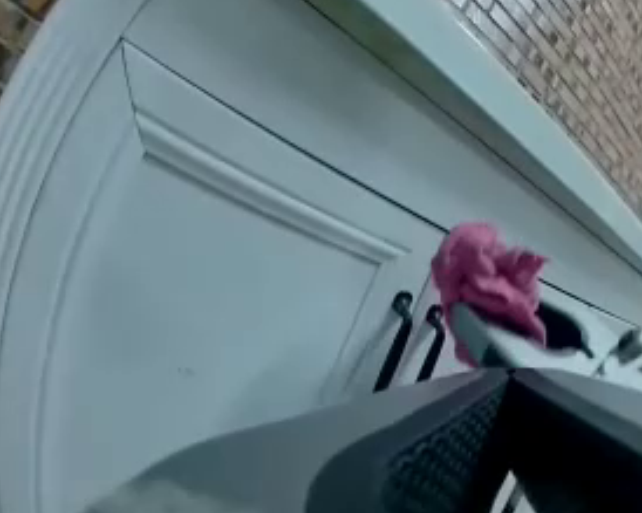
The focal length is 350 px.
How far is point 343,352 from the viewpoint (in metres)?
0.31

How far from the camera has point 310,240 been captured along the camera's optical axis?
28.1cm

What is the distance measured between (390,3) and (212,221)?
185mm

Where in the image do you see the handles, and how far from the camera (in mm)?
(394,350), 299 mm

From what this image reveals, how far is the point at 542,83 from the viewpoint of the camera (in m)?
0.83

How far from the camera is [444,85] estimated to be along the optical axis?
0.23 metres

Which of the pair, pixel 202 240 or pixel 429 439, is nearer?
pixel 429 439

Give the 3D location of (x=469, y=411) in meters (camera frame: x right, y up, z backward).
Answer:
(0.034, -0.041, -0.084)

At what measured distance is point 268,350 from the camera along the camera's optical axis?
0.961 ft

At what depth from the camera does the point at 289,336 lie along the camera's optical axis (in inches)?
11.61

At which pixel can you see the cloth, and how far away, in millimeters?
(488, 277), 213 millimeters

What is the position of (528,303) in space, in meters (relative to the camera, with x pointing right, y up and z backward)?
(0.132, -0.037, -0.210)

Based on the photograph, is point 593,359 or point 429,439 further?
point 593,359

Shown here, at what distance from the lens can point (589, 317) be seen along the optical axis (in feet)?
0.72

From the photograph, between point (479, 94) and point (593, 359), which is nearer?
point (593, 359)

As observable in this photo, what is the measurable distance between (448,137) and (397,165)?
0.06m

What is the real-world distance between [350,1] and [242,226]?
16.5cm

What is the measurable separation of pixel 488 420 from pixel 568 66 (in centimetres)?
122.7

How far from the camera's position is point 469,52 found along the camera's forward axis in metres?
0.22
